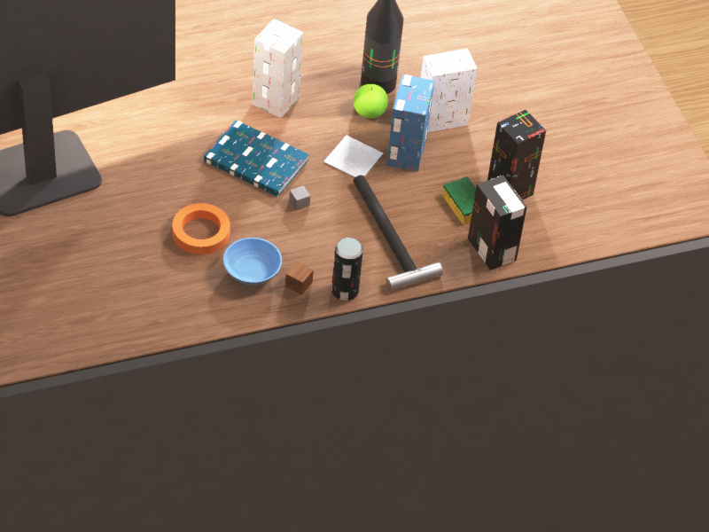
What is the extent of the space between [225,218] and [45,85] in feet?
1.440

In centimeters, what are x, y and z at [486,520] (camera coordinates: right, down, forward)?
(27.2, 52.6, 412.5)

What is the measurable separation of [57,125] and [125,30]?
0.361 metres

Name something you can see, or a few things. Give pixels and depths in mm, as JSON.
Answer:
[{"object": "sponge", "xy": [460, 198], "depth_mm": 4000}]

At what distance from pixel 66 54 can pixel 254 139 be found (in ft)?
1.544

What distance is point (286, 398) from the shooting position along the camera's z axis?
355.9 centimetres

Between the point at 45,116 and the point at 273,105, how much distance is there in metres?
0.516

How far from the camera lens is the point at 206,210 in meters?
3.946

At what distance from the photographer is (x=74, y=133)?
160.38 inches

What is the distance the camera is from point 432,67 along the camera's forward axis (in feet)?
13.253

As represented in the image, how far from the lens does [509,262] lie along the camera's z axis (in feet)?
12.922

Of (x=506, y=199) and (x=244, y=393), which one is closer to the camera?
(x=244, y=393)

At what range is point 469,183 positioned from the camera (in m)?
4.028

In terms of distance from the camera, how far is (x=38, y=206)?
12.951 ft

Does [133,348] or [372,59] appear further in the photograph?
[372,59]

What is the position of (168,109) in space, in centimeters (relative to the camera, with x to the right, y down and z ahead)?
(-38.5, -32.5, 414.8)

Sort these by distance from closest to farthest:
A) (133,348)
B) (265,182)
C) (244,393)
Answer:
(244,393)
(133,348)
(265,182)

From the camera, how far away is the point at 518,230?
12.700ft
